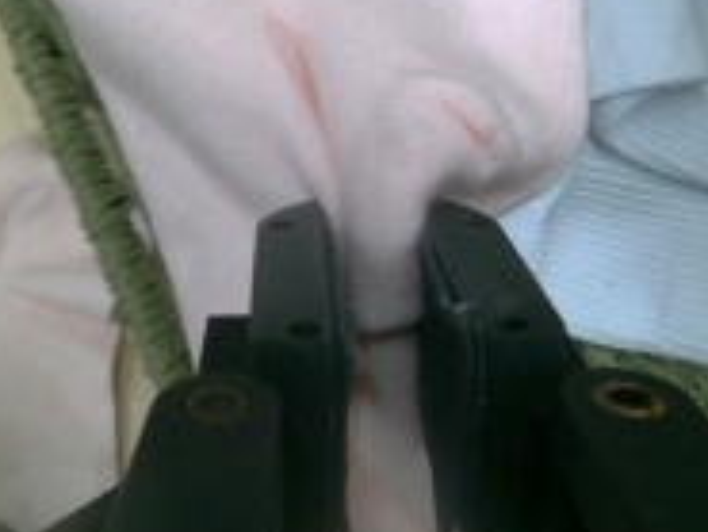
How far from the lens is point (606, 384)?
74mm

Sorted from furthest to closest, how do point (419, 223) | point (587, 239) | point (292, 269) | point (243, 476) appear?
1. point (587, 239)
2. point (419, 223)
3. point (292, 269)
4. point (243, 476)

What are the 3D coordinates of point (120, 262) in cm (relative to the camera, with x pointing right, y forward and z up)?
(-4.5, 15.8, 0.1)

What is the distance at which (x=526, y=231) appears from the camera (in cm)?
24.6

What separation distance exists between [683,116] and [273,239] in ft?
0.611

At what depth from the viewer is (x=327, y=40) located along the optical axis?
0.372 feet

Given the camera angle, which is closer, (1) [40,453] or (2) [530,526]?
(2) [530,526]

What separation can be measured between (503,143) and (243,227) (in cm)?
4.8

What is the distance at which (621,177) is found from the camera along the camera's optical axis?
251mm

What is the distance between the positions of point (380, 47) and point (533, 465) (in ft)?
0.191

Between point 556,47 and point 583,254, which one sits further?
point 583,254

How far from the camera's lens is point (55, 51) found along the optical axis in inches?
6.36

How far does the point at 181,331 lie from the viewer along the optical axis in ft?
0.533

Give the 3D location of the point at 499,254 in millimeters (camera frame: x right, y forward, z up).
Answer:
(16, 94, 1)

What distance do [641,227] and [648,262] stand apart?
0.42 inches

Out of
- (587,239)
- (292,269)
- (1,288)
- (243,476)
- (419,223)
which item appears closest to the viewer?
(243,476)

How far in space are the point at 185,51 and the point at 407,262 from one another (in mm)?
44

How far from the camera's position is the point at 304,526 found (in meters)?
0.079

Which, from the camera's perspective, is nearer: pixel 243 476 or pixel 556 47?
pixel 243 476

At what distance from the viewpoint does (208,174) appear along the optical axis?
13.5cm

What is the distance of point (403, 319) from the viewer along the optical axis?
0.112 metres

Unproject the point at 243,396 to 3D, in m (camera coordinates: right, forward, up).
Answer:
(-0.010, 0.072, -0.011)
